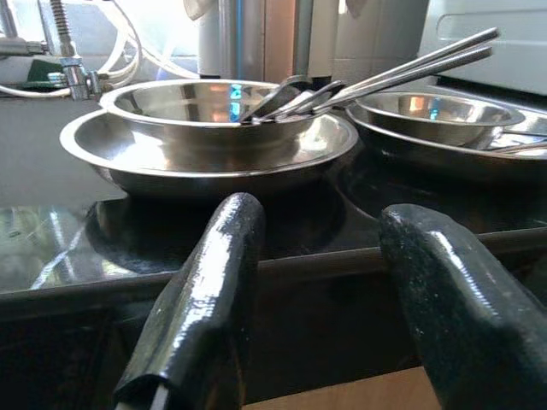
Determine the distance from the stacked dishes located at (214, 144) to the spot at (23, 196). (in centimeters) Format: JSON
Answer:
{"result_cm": 12.9}
